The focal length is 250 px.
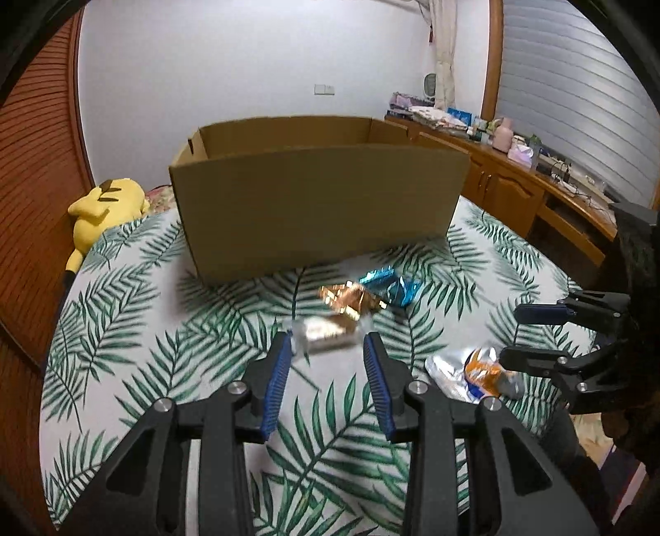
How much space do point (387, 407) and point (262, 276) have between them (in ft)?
0.633

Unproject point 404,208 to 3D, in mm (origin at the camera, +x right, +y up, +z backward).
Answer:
(80, 69, -253)

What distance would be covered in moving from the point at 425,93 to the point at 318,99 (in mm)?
1054

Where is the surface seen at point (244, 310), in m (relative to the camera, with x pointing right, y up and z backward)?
(-0.072, -0.032, -0.209)

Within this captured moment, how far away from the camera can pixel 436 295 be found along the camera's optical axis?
23.5 centimetres

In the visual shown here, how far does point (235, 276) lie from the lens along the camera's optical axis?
229 millimetres

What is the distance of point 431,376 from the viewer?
169 mm

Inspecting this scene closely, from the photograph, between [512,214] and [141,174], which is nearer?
[512,214]

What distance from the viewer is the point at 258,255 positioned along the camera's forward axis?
22.3 centimetres

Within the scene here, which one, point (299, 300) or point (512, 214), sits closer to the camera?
point (299, 300)

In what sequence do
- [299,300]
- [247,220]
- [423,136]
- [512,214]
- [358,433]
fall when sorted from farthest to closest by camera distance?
[512,214] → [423,136] → [299,300] → [247,220] → [358,433]

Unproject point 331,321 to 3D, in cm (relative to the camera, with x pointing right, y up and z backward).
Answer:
(0.3, -3.6, -18.9)

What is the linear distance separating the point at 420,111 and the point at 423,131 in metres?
0.160

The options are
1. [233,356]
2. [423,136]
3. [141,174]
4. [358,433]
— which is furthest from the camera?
[141,174]

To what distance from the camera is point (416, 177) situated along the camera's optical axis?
0.230 m

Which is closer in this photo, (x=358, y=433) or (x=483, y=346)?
(x=358, y=433)

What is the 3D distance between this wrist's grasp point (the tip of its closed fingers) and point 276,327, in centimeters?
8.1

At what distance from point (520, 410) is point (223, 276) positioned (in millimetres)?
285

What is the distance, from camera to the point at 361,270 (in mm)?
259

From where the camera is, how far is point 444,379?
16.6 cm

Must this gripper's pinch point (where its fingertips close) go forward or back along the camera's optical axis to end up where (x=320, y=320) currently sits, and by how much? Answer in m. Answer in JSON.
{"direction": "forward", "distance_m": 0.059}

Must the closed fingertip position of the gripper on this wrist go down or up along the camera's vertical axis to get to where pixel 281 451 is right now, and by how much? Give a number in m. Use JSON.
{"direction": "down", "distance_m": 0.073}

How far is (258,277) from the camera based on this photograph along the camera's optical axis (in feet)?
0.790

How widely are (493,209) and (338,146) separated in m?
1.466

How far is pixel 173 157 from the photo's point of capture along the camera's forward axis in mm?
1512

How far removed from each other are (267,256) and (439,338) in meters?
0.169

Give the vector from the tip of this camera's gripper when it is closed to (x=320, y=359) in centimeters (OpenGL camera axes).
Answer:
(-0.5, -2.8, -4.9)
